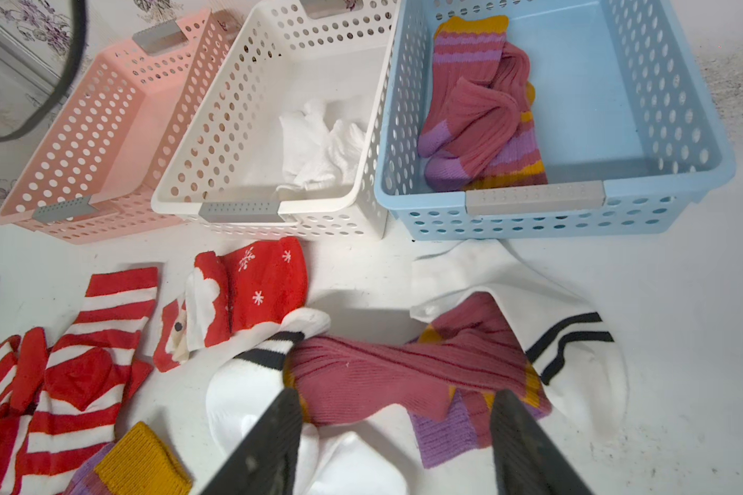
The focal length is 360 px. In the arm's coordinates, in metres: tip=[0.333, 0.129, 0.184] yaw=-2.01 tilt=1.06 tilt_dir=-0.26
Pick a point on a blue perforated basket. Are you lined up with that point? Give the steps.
Blue perforated basket: pixel (647, 217)
Where the gripper would land if lowered straight down: (469, 434)
Gap right in the image ≈ 0.136 m
Gap up in the image ≈ 0.117 m
Image right, in the arm's axes = (cos(yaw), sin(yaw)) = (cos(-2.01), sin(-2.01)) = (-0.425, -0.905)
Image up, in the arm's axes = (-sin(yaw), cos(yaw)) = (0.905, -0.425)
Move = gap right × image right + gap up × image up = 0.136 × (-0.425, -0.905) + 0.117 × (0.905, -0.425) = (0.048, -0.173) m
New position = tip + move = (0.333, 0.129) + (0.048, -0.173) = (0.381, -0.044) m
Length of the move = √(0.048² + (-0.173)²) = 0.180 m
Lined up (within 0.02 m)? 0.180 ≥ 0.02, so no
